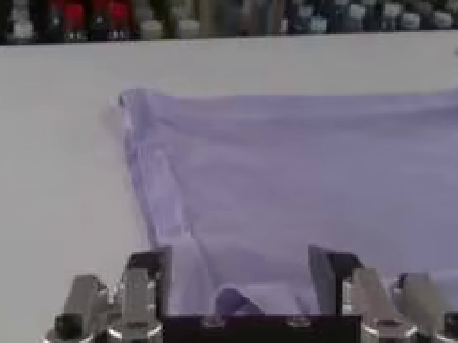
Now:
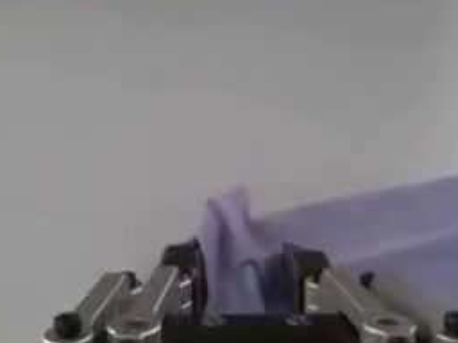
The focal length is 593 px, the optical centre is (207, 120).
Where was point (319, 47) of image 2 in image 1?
[306, 99]
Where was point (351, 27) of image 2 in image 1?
[340, 79]
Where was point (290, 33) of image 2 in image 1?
[281, 85]
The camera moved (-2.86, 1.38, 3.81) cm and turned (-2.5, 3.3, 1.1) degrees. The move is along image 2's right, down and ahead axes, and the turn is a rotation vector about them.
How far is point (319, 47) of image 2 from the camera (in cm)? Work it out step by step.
Same point in image 1: (306, 99)
Lens distortion: small
Corrected for the turn = (306, 99) rotated by (2.5, -3.3, -1.1) degrees = (271, 72)
Parallax in x = 271 - 319 = -48 px
Pixels from centre = 271 - 207 = 64 px
Depth = (focal length × move right - pixels from centre × move ahead) / parallax = (593 × (-2.86) - 64 × 3.81) / (-48) = (-1695.98 - 243.84) / (-48) = -1939.82 / (-48) = 40.4 cm
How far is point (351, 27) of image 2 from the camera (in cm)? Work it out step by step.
Same point in image 1: (340, 79)
Lens distortion: small
Corrected for the turn = (340, 79) rotated by (2.5, -3.3, -1.1) degrees = (304, 51)
Parallax in x = 304 - 351 = -47 px
Pixels from centre = 304 - 207 = 97 px
Depth = (focal length × move right - pixels from centre × move ahead) / parallax = (593 × (-2.86) - 97 × 3.81) / (-47) = (-1695.98 - 369.57) / (-47) = -2065.55 / (-47) = 43.9 cm
